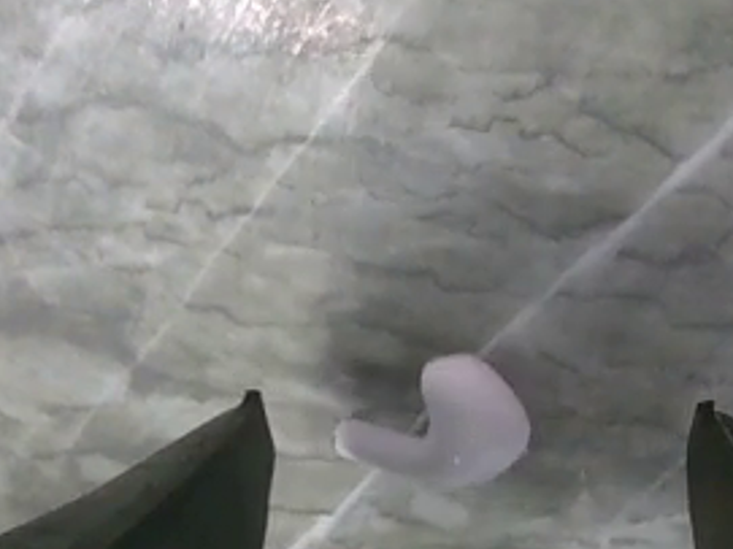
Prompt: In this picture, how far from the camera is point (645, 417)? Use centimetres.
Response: Approximately 15.4cm

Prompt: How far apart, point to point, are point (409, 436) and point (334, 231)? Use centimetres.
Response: Approximately 3.6cm

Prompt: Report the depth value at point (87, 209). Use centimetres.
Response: Approximately 16.3cm

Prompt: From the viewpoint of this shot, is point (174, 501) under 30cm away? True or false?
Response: True

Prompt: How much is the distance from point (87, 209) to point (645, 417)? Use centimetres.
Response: Approximately 8.8cm

